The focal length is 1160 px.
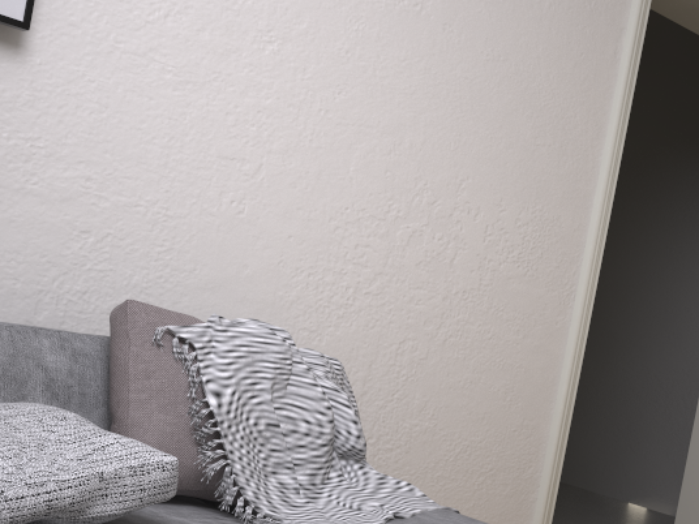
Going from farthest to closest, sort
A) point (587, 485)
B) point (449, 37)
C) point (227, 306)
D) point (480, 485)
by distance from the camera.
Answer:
point (587, 485) > point (480, 485) > point (449, 37) > point (227, 306)

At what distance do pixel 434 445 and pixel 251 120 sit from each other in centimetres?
113

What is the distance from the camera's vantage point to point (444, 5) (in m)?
3.32

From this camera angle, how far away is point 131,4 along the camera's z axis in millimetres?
2756

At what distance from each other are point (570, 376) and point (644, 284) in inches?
147

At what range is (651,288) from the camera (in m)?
7.23

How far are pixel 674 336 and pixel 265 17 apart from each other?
15.6 feet

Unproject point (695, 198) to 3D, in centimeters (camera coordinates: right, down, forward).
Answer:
(215, -40, 708)

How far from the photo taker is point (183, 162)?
287 cm

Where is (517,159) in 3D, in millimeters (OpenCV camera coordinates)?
(514, -314, 3547)

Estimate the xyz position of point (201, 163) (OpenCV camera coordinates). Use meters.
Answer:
(-0.36, -0.24, 2.90)

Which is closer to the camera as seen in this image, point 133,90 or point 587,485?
point 133,90

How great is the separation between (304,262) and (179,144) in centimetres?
47

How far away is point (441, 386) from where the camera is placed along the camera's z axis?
11.3 ft

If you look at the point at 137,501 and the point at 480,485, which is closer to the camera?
the point at 137,501

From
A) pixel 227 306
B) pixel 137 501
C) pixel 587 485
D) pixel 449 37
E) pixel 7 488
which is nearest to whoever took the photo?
pixel 7 488

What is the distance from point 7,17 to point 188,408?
0.90m

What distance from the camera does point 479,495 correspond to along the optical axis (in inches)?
141

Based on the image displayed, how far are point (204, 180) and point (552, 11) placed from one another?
4.33ft

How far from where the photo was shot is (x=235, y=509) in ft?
7.35

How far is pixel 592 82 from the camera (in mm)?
3725

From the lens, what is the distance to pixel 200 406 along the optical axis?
2.31m

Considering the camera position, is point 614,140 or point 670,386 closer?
point 614,140
